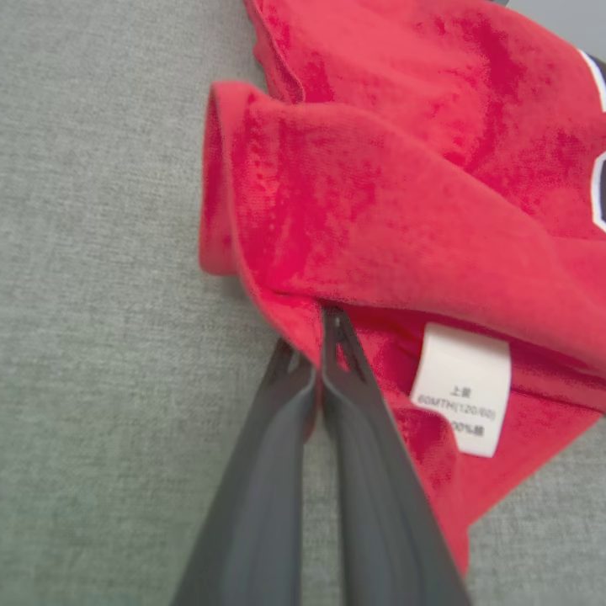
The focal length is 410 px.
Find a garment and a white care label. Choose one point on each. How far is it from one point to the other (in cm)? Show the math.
Garment: pixel (462, 183), depth ~ 9.2 cm
White care label: pixel (462, 375), depth ~ 10.7 cm
Difference across the image ~ 4.7 cm
Depth difference = 10.7 - 9.2 = 1.5 cm
Total distance = sqrt(difference across the image**2 + depth difference**2) = sqrt(4.7**2 + 1.5**2) = 4.9 cm
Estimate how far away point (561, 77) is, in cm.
15.0
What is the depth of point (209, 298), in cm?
11.7
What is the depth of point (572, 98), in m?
0.145
